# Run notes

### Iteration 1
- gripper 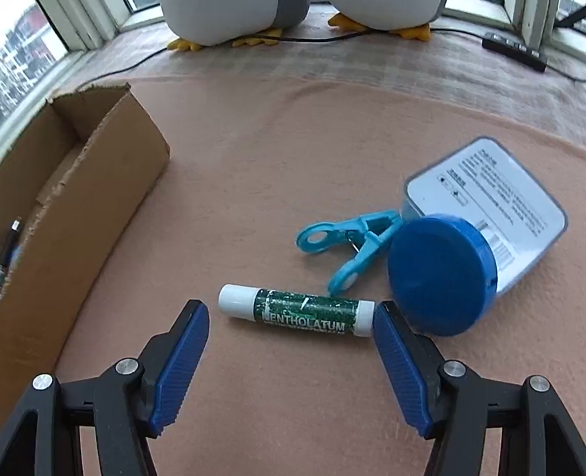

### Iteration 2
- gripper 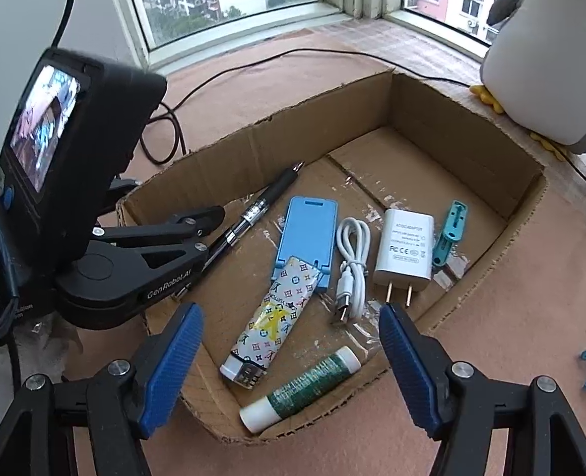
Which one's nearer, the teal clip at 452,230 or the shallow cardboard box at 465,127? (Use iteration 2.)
The teal clip, by the look of it.
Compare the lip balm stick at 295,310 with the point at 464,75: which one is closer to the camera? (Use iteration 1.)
The lip balm stick at 295,310 is in front.

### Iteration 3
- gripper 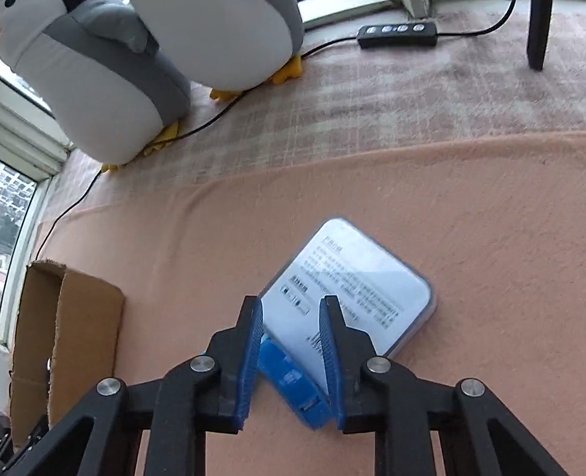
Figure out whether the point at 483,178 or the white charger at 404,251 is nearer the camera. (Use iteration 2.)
Should be the white charger at 404,251.
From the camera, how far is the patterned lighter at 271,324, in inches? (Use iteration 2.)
Roughly 6.7 in from the viewpoint.

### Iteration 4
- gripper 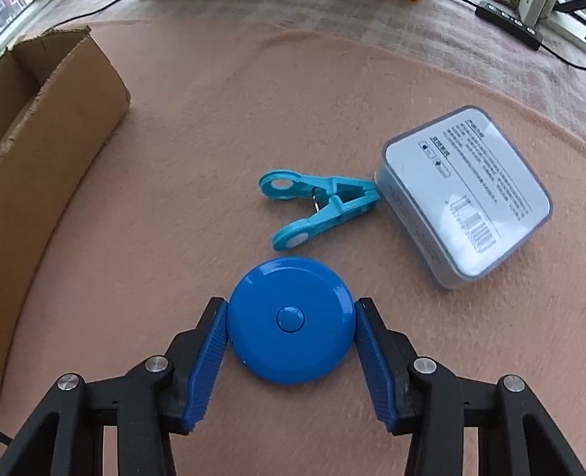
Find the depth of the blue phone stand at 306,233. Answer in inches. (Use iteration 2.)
Approximately 8.6 in.
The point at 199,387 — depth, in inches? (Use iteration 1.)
Estimated at 5.4 in.
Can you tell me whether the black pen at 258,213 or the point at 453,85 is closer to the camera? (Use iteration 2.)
The black pen at 258,213, I think.
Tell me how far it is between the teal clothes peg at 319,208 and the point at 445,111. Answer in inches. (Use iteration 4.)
~4.0 in
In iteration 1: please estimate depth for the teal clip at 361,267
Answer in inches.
5.4 in or so.
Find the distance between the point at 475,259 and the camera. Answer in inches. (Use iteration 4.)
It's 4.2 in away.
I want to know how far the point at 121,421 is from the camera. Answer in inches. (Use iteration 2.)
That's 2.1 in.
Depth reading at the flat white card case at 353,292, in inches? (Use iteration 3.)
Depth: 5.4 in.
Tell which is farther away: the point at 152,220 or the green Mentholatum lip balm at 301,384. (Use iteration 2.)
The point at 152,220 is further.
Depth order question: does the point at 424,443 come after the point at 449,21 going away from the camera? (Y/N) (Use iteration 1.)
N
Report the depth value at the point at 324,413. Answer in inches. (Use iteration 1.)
4.8 in, roughly.
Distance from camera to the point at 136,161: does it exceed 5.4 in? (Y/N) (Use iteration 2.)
Y
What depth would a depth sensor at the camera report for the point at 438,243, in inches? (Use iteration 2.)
Around 7.7 in.
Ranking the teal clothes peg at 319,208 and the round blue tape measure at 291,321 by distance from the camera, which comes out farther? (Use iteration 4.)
The teal clothes peg is deeper.
